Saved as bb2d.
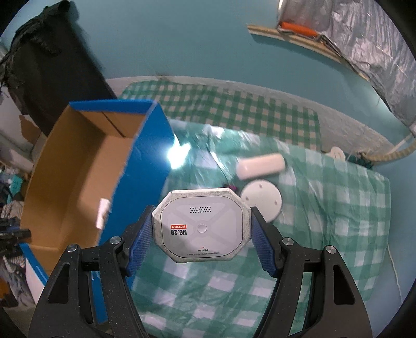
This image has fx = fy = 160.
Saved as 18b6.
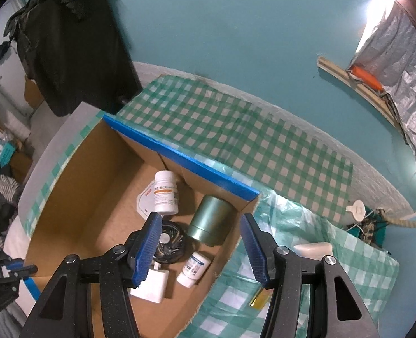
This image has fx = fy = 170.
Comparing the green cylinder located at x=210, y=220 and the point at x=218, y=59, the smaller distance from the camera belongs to the green cylinder located at x=210, y=220.
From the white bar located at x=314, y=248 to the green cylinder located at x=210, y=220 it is 16.1 centimetres.
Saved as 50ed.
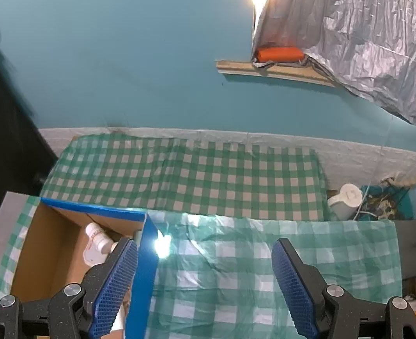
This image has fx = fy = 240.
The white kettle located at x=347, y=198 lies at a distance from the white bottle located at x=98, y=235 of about 98.2 centimetres.
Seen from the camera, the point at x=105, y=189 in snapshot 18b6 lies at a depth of 26.2 centimetres.
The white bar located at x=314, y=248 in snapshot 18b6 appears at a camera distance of 19.7 centimetres.
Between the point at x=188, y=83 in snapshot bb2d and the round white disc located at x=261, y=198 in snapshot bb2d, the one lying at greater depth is the point at x=188, y=83 in snapshot bb2d.
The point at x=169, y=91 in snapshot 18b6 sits 82.7 centimetres from the camera.
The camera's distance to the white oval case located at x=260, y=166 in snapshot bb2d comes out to 20.5 centimetres.
